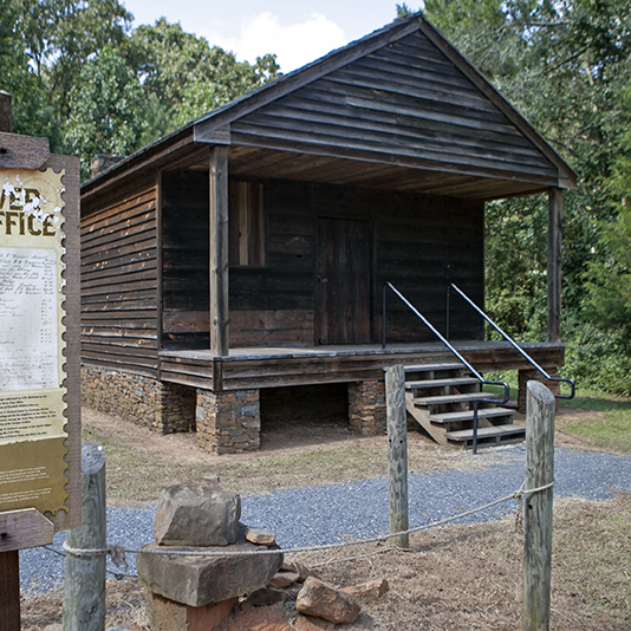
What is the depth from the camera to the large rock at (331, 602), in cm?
329.9
